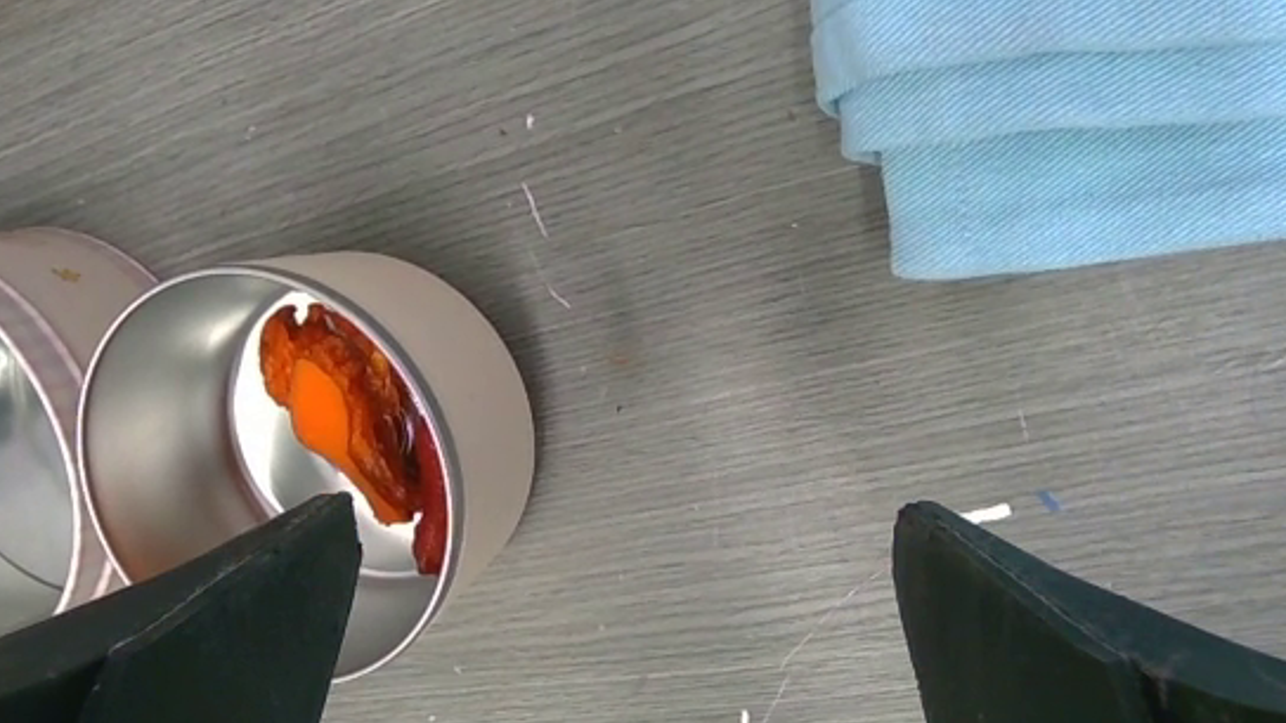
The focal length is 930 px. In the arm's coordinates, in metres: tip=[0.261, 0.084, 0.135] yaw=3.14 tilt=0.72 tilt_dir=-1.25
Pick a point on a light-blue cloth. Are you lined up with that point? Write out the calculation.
Light-blue cloth: pixel (1102, 43)
Spot straight below the gripper: (744, 386)
Error right in the image ≈ 0.078 m
Error up in the image ≈ 0.082 m
Image right, in the arm's axes = (cos(yaw), sin(yaw)) = (cos(3.14), sin(3.14)) = (-1.000, 0.002)
Image up, in the arm's axes = (-sin(yaw), cos(yaw)) = (-0.002, -1.000)
Move = error right × image right + error up × image up = 0.078 × (-1.000, 0.002) + 0.082 × (-0.002, -1.000) = (-0.078, -0.082) m
New position = tip + move = (0.261, 0.084) + (-0.078, -0.082) = (0.183, 0.002) m
Length of the move = √((-0.078)² + (-0.082)²) = 0.113 m
Lined up (within 0.02 m)? 0.113 ≥ 0.02, so no
